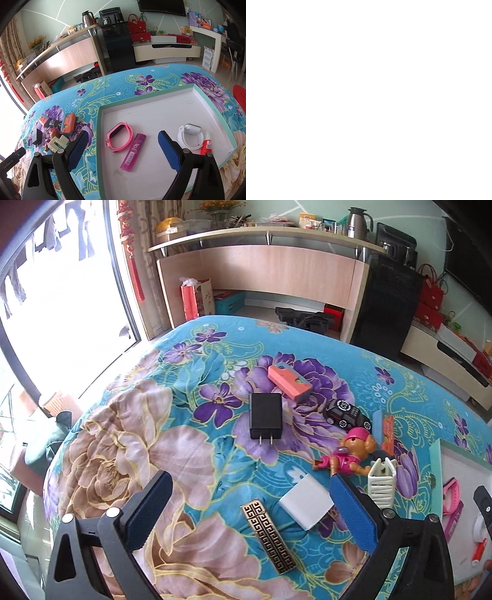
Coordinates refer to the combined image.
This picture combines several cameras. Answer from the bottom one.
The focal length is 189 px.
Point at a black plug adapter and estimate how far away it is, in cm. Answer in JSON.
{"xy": [266, 416], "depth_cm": 21.7}
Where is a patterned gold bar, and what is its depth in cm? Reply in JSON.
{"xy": [270, 536], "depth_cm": 14.8}
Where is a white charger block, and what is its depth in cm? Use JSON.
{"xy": [306, 503], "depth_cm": 15.5}
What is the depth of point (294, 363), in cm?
31.3
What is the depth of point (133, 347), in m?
1.244
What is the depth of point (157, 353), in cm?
33.5
